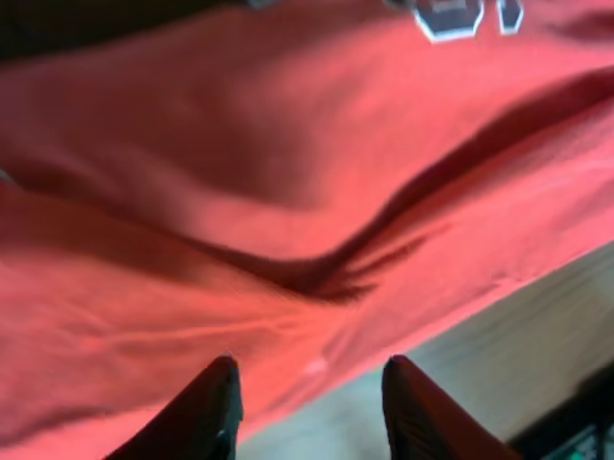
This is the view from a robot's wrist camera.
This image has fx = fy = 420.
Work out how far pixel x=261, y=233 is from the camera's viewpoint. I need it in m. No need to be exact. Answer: That's 0.16 meters.
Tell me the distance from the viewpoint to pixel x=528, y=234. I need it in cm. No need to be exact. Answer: It's 21 centimeters away.
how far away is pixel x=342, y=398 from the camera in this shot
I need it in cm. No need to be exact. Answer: It's roughly 22 centimeters from the lens.
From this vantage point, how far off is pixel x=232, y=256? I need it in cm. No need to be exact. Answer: Roughly 15 centimeters from the viewpoint.
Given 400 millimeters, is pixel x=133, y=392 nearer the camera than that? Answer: yes
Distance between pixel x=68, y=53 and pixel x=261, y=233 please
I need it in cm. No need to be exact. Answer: I get 8 centimeters.
